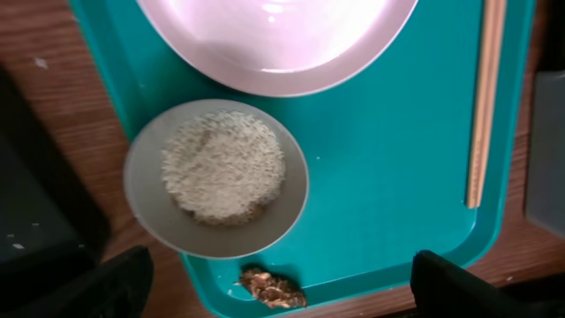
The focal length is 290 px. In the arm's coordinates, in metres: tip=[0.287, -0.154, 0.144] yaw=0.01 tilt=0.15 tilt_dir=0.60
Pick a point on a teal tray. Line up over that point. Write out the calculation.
Teal tray: at (380, 129)
Spot straight below the gripper: (259, 139)
Offset right in the picture ≈ 0.102 m
Offset up in the picture ≈ 0.002 m
Picture right, in the arm's axes = (cos(yaw), sin(yaw)) = (cos(0.01), sin(0.01)) = (1.000, 0.010)
Picture up, in the arm's axes = (-sin(yaw), cos(yaw)) = (-0.010, 1.000)
Move = offset right · picture right + offset up · picture up = 0.102 · (1.000, 0.010) + 0.002 · (-0.010, 1.000) = (0.102, 0.003) m
Goal = tip + move = (0.287, -0.154) + (0.102, 0.003) = (0.389, -0.151) m
Length of the move = √(0.102² + 0.003²) = 0.102 m
Already lined up (within 0.02 m)? 0.102 ≥ 0.02, so no
